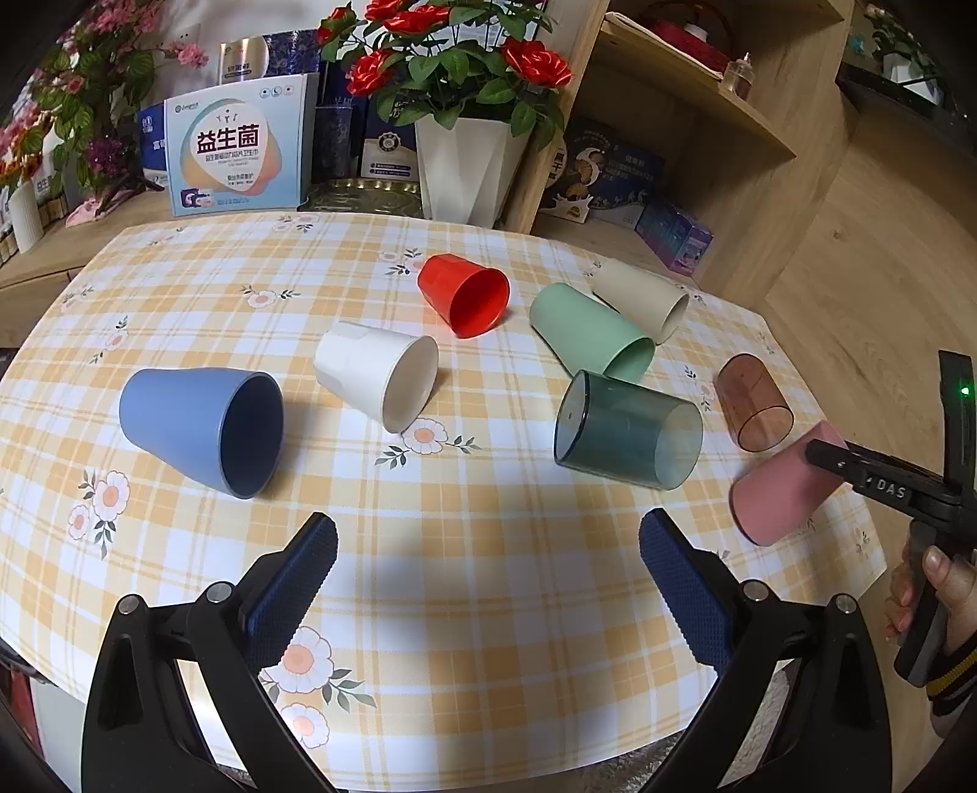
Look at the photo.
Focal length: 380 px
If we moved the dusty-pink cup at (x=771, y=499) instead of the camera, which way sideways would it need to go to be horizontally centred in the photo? left
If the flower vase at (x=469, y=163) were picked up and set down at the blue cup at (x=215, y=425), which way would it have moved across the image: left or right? left
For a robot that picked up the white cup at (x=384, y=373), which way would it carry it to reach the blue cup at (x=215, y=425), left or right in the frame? left
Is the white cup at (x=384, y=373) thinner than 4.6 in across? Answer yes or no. yes
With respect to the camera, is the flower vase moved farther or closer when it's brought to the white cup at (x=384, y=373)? closer
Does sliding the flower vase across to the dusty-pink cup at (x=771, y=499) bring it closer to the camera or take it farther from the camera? closer
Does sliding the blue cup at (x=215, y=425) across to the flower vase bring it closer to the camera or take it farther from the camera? farther
